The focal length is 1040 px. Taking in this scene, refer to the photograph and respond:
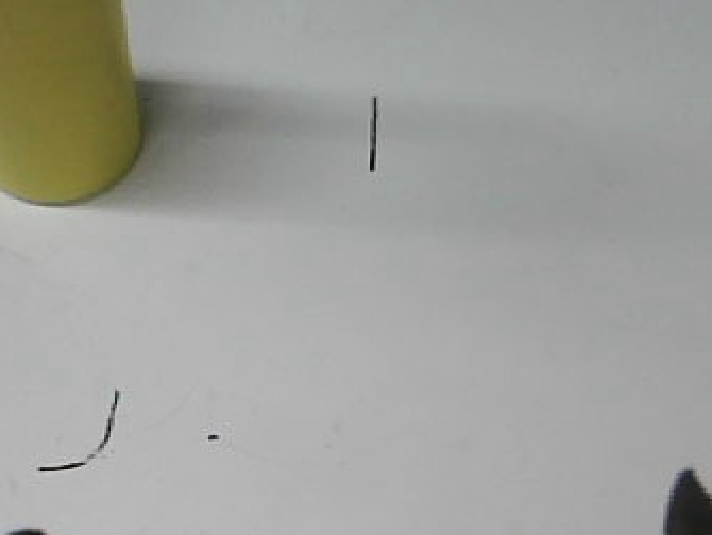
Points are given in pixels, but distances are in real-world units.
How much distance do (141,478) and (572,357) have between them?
0.519 ft

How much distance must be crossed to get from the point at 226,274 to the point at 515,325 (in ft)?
0.354

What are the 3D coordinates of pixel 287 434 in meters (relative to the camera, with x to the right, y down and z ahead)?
(-0.023, 0.057, 0.353)

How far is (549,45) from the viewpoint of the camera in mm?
461

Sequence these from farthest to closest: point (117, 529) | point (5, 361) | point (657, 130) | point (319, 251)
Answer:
point (657, 130), point (319, 251), point (5, 361), point (117, 529)

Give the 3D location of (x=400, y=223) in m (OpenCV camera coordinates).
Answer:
(0.017, -0.017, 0.404)

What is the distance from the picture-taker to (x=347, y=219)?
40.2cm

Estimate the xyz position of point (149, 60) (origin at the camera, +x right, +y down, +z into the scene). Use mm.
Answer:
(-85, -85, 434)

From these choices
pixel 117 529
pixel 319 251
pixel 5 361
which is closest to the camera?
pixel 117 529

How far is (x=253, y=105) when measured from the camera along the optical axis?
1.402 ft

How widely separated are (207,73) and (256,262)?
93mm

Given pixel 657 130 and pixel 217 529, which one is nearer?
pixel 217 529

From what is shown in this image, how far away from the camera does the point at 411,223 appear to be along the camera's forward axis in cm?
40.4

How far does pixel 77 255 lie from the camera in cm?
38.1

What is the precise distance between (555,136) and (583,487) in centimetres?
15.2

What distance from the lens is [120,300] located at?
0.373m

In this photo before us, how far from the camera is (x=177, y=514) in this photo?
334 mm

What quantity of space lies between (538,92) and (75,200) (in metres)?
0.196

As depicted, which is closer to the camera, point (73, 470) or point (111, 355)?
point (73, 470)

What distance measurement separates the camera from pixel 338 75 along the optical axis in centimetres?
44.1

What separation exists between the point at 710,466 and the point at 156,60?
26.6 cm

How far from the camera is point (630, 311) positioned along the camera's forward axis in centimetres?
39.2

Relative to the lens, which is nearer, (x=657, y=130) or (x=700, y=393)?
(x=700, y=393)
